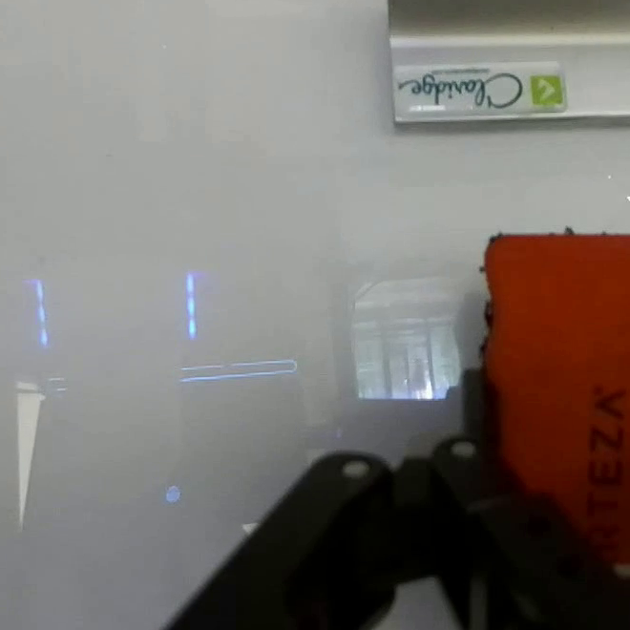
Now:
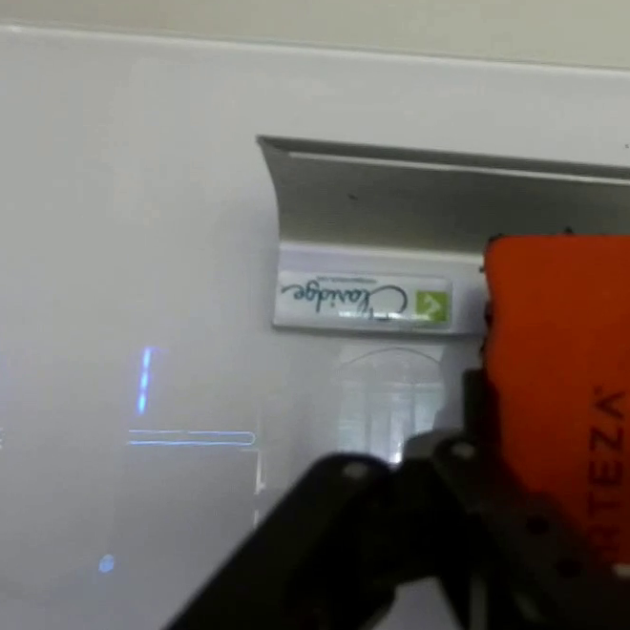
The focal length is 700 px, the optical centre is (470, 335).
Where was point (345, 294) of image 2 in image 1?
[461, 85]
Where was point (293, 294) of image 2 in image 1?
[410, 89]
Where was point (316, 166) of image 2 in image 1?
out of view
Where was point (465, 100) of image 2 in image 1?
out of view
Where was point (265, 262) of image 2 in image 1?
[375, 67]
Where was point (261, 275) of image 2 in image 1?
[372, 80]
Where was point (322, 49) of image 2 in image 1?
out of view
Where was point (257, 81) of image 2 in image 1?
out of view
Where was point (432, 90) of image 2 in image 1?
out of view
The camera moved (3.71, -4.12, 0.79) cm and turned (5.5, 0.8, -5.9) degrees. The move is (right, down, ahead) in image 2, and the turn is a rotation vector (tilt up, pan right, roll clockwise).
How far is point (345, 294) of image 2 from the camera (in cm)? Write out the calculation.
Match in image 1: (461, 85)
Lens distortion: small
Without the rotation = (461, 85) rotated by (-5.5, -0.8, 5.9) degrees = (473, 158)
Parallax in y = 158 - 294 = -136 px
Pixels from centre = 158 - 335 = -177 px
Depth = (focal length * move down - pixels from centre * move ahead) / parallax = (700 * (-4.12) - (-177) * 0.79) / (-136) = (-2884 - (-139.83)) / (-136) = -2744.17 / (-136) = 20.2 cm
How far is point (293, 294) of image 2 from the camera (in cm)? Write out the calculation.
Match in image 1: (410, 89)
Lens distortion: small
Without the rotation = (410, 89) rotated by (-5.5, -0.8, 5.9) degrees = (424, 157)
Parallax in y = 157 - 294 = -137 px
Pixels from centre = 157 - 335 = -178 px
Depth = (focal length * move down - pixels from centre * move ahead) / parallax = (700 * (-4.12) - (-178) * 0.79) / (-137) = (-2884 - (-140.62)) / (-137) = -2743.38 / (-137) = 20.0 cm
